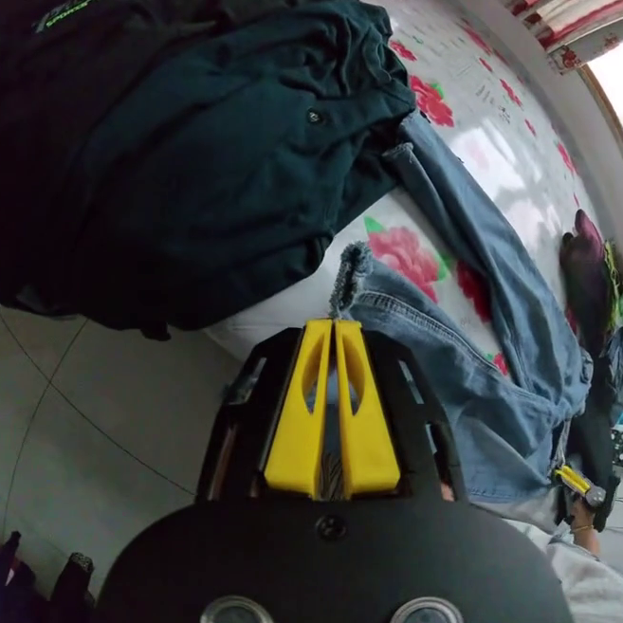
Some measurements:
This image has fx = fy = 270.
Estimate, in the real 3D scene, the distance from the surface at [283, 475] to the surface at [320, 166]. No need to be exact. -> 287 mm
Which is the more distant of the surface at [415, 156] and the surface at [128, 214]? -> the surface at [415, 156]
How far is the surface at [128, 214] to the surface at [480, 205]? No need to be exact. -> 463 mm
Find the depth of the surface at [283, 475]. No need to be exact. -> 60 mm
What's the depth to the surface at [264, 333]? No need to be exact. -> 256 mm
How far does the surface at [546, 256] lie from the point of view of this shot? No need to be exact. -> 528 mm
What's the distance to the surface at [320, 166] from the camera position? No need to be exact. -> 267 mm
